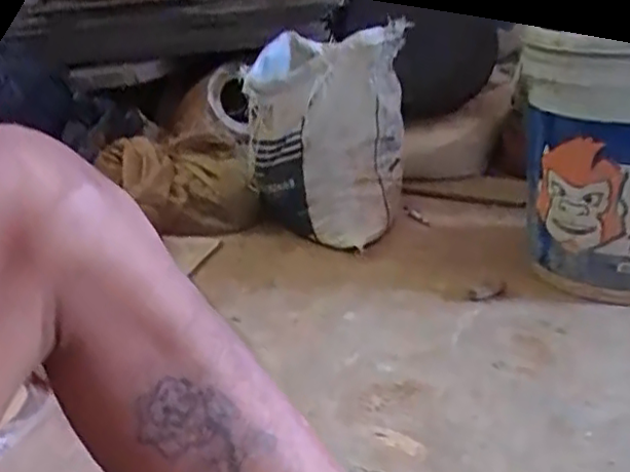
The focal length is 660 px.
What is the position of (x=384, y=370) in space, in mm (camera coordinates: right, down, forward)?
(88, 170, 828)

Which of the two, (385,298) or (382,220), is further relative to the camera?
(382,220)

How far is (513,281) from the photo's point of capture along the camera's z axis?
3.309 feet

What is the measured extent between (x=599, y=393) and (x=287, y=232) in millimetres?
616

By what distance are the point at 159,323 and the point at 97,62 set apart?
1.32 meters

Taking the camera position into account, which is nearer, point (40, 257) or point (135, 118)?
point (40, 257)

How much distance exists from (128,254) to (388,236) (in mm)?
794

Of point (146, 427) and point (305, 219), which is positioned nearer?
point (146, 427)

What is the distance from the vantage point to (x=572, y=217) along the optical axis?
34.12 inches

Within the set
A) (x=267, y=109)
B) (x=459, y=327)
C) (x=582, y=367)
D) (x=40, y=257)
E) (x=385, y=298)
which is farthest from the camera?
(x=267, y=109)

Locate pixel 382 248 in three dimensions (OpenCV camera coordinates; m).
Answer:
(0.115, 0.022, 1.117)

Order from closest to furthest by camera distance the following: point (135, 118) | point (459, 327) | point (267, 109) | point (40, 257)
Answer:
1. point (40, 257)
2. point (459, 327)
3. point (267, 109)
4. point (135, 118)

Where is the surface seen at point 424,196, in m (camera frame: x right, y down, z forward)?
(0.231, -0.083, 1.381)

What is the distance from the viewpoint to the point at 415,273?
40.55 inches

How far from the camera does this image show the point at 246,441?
1.201 ft

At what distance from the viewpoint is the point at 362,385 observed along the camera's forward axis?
0.80 metres

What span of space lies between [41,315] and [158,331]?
0.06m

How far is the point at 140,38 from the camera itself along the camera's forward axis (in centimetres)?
151.6

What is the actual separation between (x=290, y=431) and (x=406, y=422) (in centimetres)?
38.5

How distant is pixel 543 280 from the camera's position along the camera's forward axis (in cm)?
96.8

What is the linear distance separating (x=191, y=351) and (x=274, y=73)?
0.90 metres

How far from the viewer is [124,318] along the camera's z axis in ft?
1.19

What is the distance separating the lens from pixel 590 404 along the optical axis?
73.2 cm
